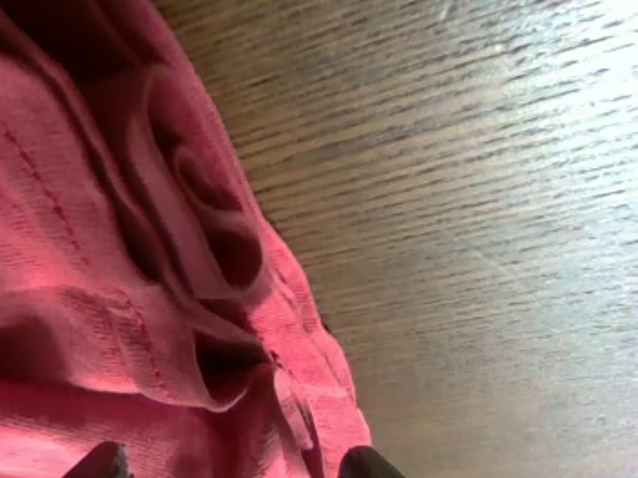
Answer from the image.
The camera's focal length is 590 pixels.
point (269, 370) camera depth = 119 millimeters.
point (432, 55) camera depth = 78 millimeters.
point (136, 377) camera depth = 111 millimeters.
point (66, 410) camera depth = 120 millimeters.
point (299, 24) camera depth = 73 millimeters.
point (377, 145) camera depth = 89 millimeters.
